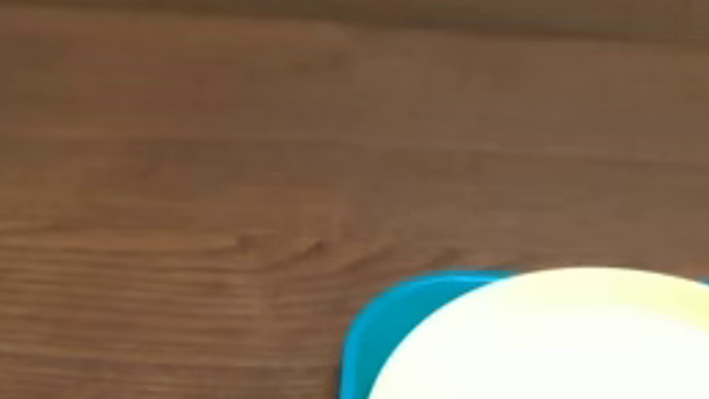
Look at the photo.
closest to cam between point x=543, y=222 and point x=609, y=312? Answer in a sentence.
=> Point x=609, y=312 is in front.
